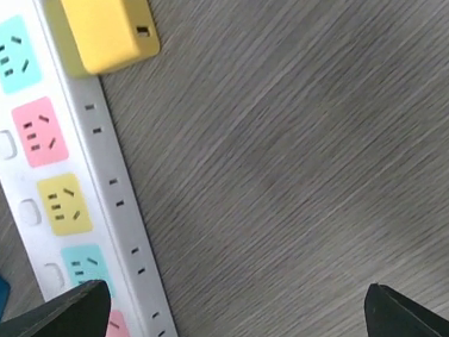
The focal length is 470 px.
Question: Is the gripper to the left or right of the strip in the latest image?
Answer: Right

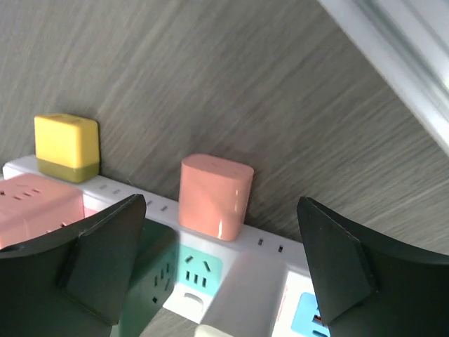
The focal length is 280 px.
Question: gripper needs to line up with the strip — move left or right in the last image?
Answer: Right

